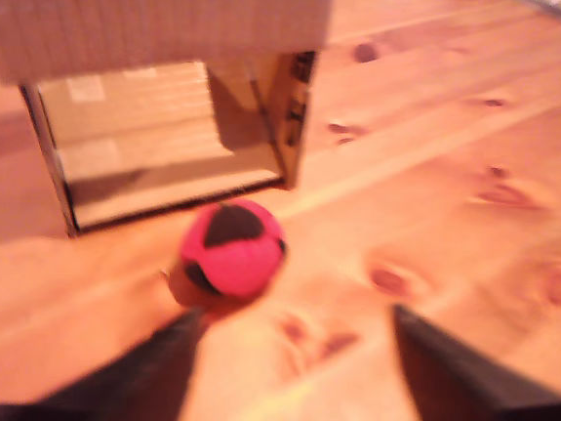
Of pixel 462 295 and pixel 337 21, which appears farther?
pixel 337 21

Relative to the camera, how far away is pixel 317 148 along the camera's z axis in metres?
0.34

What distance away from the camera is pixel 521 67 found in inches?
18.42

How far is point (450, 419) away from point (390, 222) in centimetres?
21.1

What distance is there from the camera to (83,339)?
0.22 meters

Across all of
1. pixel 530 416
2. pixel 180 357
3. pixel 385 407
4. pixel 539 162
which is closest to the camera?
pixel 530 416

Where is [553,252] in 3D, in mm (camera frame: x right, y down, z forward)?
(178, 28, 290)

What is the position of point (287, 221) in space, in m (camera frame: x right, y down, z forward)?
(0.004, 0.007, 0.286)

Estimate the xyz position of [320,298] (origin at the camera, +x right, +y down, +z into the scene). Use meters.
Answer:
(0.023, 0.050, 0.247)

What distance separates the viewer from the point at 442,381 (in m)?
0.09

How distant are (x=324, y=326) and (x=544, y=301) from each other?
0.14 m

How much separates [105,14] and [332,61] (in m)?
0.29

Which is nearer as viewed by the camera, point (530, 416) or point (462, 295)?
point (530, 416)

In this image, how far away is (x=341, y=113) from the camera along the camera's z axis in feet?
1.25

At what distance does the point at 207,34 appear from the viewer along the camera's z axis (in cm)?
21.0

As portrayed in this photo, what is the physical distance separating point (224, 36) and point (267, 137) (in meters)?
0.10

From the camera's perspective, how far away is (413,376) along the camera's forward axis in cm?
10.9

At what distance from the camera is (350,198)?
0.31m

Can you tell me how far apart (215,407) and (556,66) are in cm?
49.0

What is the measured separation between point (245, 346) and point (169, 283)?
58 mm

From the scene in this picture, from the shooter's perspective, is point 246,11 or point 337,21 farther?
point 337,21

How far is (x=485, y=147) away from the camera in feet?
1.19

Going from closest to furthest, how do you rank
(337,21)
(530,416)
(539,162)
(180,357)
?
(530,416) < (180,357) < (539,162) < (337,21)
